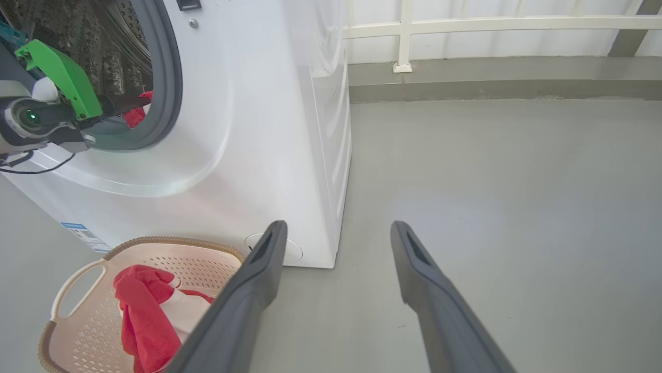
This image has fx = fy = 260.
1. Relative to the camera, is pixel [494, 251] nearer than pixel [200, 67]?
No
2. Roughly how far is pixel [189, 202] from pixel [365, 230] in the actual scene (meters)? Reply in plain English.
That's roughly 0.325 m.
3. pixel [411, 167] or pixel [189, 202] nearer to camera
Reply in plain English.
Pixel [189, 202], by the look of it.
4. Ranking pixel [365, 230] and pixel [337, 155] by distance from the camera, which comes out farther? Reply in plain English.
Pixel [365, 230] lies farther out.
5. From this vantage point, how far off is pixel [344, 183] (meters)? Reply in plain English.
Looks like 0.547 m.
